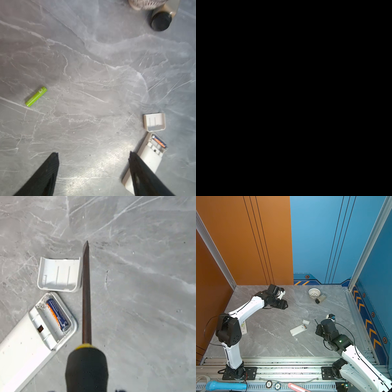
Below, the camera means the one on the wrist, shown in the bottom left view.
Query: Report the depth value at the white cover at x=59, y=274. In cm, please. Round it.
Result: 28 cm
Query: what depth is the white remote control at x=20, y=356 at
In cm, please. Round it.
Result: 27 cm
Query: Which of the two, the spot at pixel x=21, y=382 or the spot at pixel x=164, y=343, is further from the camera?
Result: The spot at pixel x=21, y=382
Query: What's the camera depth reading for the spot at pixel x=120, y=255 in cm? Round it.
Result: 25 cm
Query: Please verify whether the lens is less than 61 cm from the spot at pixel x=40, y=231. Reply YES or NO.
Result: YES
Query: Estimate how far from the lens the spot at pixel x=179, y=235 is. In cm, please. Round it.
Result: 22 cm
Query: Check whether the distance from the camera to the spot at pixel x=43, y=272 exceeds 10 cm. Reply YES or NO.
Result: YES
